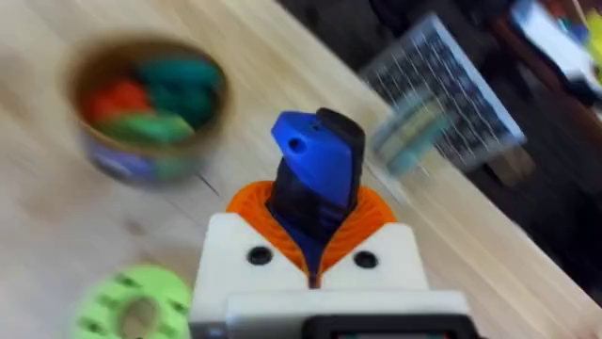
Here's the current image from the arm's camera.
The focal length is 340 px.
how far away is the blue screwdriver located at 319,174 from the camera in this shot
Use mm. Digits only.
142

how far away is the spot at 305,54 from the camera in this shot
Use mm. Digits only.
553

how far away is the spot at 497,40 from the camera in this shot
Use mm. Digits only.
1178

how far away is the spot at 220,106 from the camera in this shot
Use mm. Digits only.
345

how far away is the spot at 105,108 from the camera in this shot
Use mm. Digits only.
320

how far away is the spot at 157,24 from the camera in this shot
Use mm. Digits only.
468

